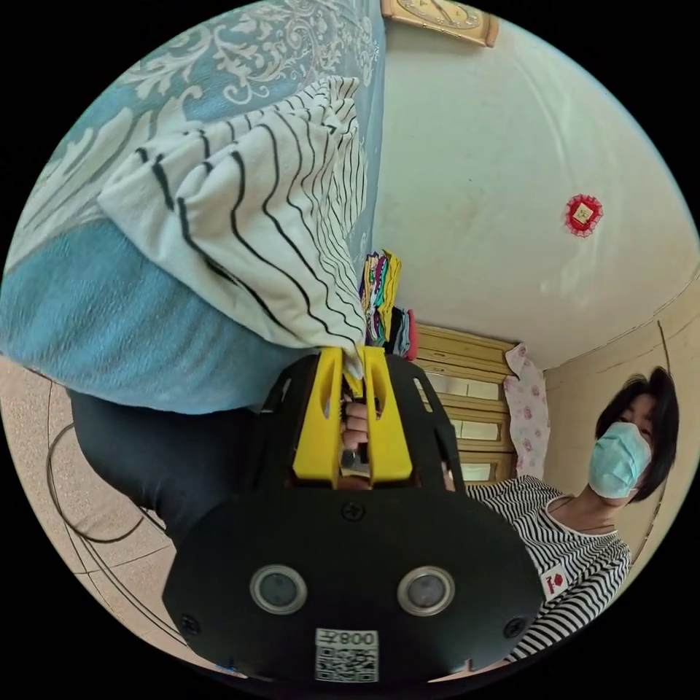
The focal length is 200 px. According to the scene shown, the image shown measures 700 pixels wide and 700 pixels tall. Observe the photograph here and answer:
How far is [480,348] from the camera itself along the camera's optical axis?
236.7cm

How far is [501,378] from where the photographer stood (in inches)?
87.70

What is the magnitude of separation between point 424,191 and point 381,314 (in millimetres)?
861

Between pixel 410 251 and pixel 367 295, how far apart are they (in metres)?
0.673

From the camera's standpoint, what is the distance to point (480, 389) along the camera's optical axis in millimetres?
2226

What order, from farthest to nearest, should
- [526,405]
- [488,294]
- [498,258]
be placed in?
[526,405]
[488,294]
[498,258]

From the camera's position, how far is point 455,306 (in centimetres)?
207.1

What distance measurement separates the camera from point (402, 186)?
990 mm

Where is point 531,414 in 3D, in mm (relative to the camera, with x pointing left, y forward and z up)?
(-2357, 2012, -767)

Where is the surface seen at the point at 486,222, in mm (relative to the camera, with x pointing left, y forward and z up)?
(-935, 1059, 930)

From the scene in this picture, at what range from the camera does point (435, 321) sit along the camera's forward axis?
245.4 centimetres

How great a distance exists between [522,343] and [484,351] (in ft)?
2.241

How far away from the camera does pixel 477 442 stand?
6.722 feet

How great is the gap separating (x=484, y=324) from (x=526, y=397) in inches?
46.03

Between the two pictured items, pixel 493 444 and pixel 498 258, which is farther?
pixel 493 444

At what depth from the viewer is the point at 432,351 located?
2.365 metres

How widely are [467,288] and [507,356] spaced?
126.9 centimetres

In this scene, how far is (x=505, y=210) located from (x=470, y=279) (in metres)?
0.768

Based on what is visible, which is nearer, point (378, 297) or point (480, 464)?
point (378, 297)

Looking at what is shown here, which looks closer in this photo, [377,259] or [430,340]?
[377,259]

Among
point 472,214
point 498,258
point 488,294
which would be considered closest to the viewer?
point 472,214

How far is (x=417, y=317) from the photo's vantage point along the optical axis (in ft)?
7.996

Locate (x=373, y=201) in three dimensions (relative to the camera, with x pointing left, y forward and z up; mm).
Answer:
(-127, 1028, 936)
